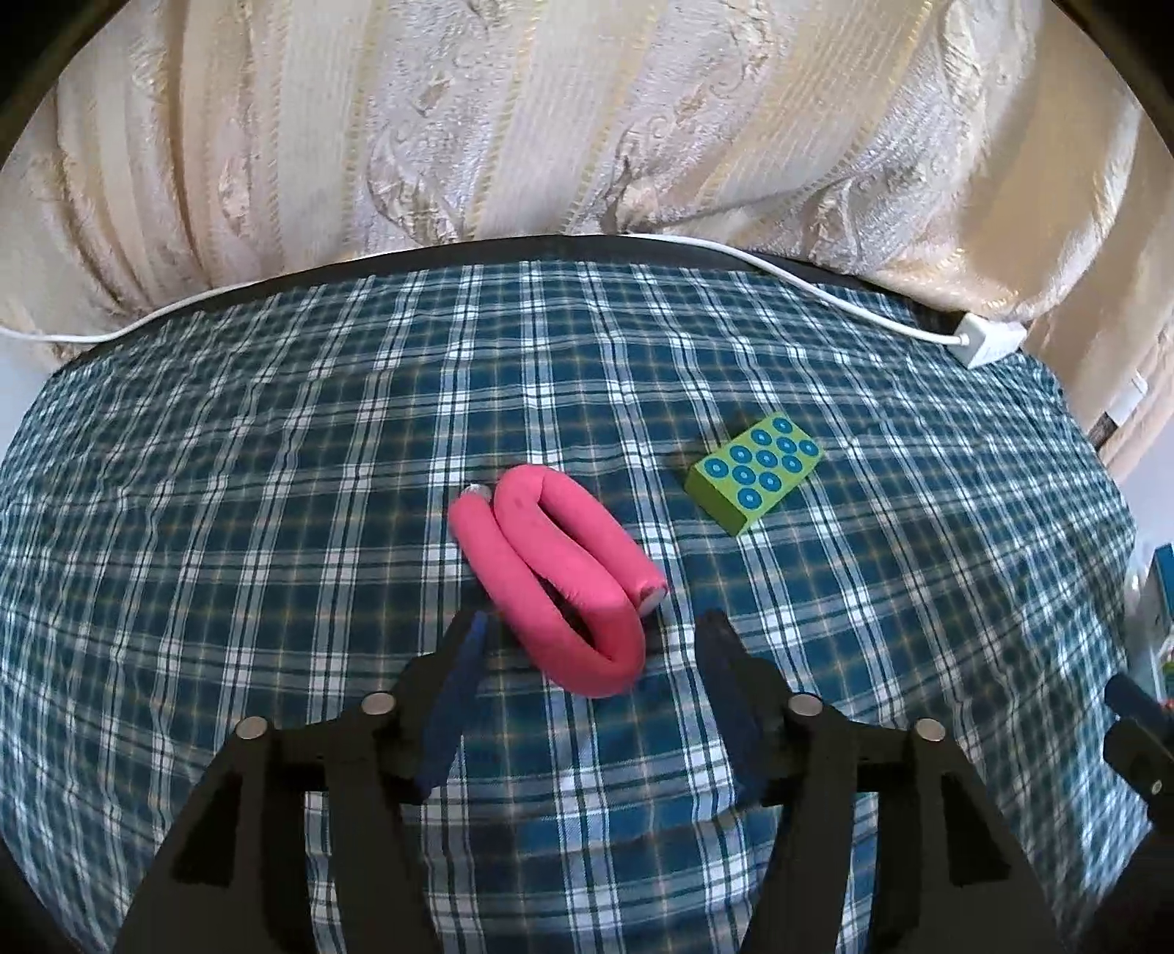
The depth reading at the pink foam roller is 128 millimeters.
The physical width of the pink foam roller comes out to 46 millimeters.
